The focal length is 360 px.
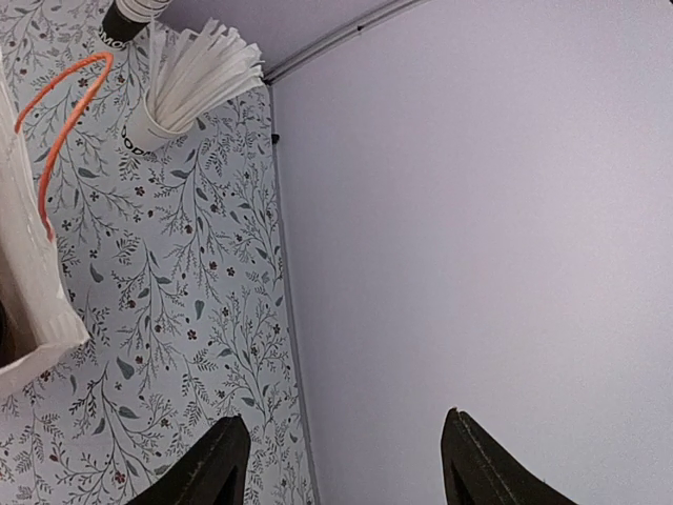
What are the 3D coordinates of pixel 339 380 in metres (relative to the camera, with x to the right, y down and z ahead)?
(0.002, 0.249, 0.657)

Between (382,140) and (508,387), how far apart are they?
0.506 m

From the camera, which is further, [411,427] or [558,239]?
[411,427]

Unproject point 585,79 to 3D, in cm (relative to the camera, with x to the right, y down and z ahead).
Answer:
(43.2, -29.8, 47.4)

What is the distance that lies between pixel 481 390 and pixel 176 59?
66.6 cm

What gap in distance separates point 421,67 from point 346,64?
7.64 inches

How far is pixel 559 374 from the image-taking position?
0.452 meters

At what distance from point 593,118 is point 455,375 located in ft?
1.607

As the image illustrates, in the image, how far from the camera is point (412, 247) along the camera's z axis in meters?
0.618

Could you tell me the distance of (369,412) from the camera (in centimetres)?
61.2

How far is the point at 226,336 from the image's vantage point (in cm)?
56.5

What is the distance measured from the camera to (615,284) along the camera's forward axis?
42.5 cm

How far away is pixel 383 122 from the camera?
0.687 metres

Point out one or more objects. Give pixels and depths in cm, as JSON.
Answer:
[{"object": "straw holder", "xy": [154, 127], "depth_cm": 41.9}]

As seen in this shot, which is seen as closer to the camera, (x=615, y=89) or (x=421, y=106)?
(x=615, y=89)

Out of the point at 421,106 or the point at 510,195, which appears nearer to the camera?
the point at 510,195

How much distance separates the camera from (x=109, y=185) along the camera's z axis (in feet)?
1.463

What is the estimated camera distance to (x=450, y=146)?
603 mm
